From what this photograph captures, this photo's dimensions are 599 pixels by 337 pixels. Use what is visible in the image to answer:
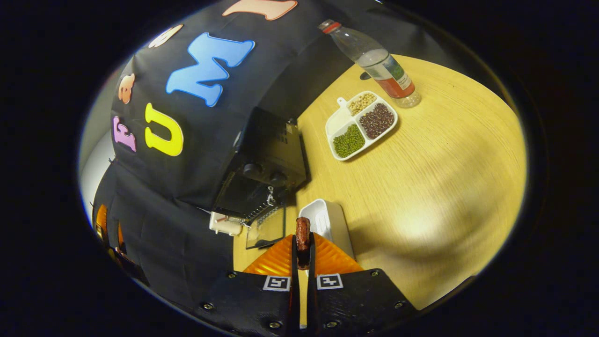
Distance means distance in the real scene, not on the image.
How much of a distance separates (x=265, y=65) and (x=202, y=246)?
1.388m

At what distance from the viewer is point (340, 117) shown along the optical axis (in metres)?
0.322

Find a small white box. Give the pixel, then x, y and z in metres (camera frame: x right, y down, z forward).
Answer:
(225, 223), at (-0.381, 0.302, 0.658)

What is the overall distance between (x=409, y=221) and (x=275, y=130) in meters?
0.379

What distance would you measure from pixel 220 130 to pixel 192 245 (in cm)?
106.9

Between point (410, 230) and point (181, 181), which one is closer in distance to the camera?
point (410, 230)

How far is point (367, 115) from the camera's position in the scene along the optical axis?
10.04 inches

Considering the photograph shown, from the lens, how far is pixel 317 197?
0.326 metres

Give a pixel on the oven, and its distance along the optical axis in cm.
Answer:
(262, 175), 32.7 cm

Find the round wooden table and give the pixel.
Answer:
[435,187]

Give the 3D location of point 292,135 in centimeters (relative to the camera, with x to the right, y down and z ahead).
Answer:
(-2.4, -11.9, 42.8)

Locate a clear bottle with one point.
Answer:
(374,63)

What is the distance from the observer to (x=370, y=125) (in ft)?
0.804

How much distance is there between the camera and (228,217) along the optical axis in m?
0.668

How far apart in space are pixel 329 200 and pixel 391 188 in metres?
0.130

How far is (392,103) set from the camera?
0.223 metres

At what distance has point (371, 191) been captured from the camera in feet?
0.725

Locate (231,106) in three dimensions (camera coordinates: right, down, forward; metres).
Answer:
(-0.261, -0.285, 0.479)

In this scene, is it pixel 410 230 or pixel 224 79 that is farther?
pixel 224 79

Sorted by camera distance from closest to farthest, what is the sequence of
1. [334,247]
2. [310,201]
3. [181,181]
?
[334,247], [310,201], [181,181]

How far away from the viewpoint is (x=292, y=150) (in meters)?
0.379

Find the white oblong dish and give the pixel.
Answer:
(326,223)
